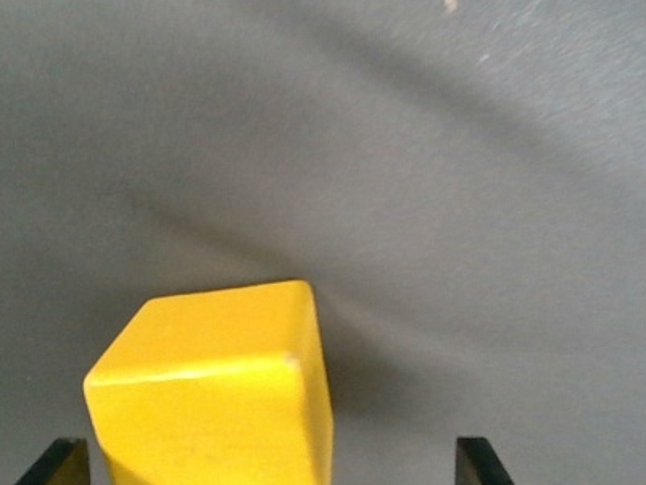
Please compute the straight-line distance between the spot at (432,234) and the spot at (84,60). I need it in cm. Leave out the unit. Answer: 10.8
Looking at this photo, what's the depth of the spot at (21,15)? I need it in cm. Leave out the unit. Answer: 16.5
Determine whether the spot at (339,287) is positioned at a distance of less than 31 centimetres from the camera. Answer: yes
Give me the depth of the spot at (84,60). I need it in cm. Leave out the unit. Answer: 16.8
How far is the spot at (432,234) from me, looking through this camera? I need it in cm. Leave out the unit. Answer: 17.9
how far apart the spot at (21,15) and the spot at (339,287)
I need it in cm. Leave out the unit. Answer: 11.6
